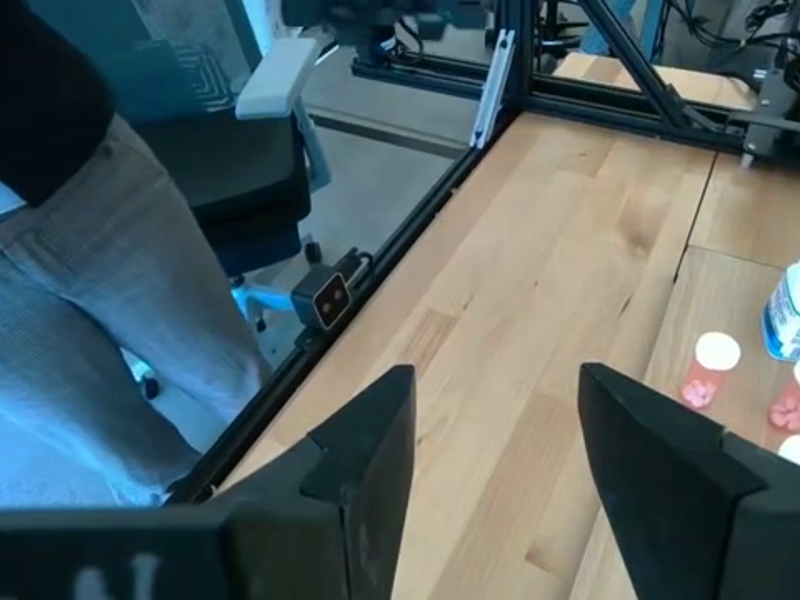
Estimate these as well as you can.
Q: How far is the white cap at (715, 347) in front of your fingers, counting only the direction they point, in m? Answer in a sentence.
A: Moving straight along its axis, the tool tip reaches the level of the white cap at (715, 347) after 0.222 m.
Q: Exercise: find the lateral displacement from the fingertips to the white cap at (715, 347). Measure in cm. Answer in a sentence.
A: Compared with the fingertips, the white cap at (715, 347) sits off to the side by 15.9 cm right.
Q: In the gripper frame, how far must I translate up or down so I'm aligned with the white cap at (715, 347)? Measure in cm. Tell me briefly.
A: Go 9.9 cm down.
